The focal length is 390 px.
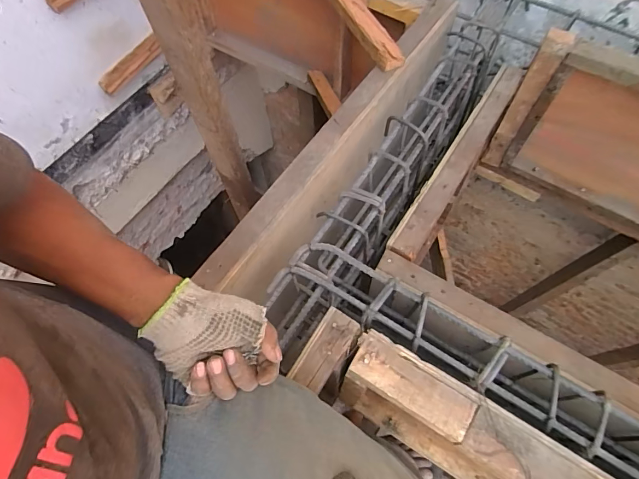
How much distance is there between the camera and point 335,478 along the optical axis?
0.402 metres

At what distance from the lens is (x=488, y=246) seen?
187.1cm

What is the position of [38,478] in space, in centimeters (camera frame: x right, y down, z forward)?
(-17.3, 14.7, 24.0)

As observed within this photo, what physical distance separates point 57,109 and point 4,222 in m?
0.994

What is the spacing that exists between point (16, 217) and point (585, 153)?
1137mm

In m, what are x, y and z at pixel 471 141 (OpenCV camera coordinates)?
(0.319, -0.205, 0.819)

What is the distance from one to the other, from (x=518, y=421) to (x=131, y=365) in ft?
1.521

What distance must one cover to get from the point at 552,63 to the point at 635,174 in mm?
350

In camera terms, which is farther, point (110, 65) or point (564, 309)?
point (564, 309)

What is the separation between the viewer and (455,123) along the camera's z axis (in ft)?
3.217

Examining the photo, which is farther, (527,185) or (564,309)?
(564,309)

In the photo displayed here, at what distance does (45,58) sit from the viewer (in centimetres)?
103.1

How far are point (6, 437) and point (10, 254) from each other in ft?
0.627

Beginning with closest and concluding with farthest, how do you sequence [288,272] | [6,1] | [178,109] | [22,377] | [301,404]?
[22,377] → [301,404] → [288,272] → [6,1] → [178,109]

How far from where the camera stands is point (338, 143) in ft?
2.324

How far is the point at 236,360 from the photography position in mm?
390

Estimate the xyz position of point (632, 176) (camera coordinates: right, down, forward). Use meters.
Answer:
(0.748, -0.150, 0.932)

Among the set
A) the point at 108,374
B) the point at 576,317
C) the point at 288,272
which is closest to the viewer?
the point at 108,374

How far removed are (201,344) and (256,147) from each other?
6.189 feet

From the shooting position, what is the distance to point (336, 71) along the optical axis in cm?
121.3

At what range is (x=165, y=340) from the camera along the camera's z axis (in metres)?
0.376

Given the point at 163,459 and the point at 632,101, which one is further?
the point at 632,101

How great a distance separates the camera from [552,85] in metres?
0.840
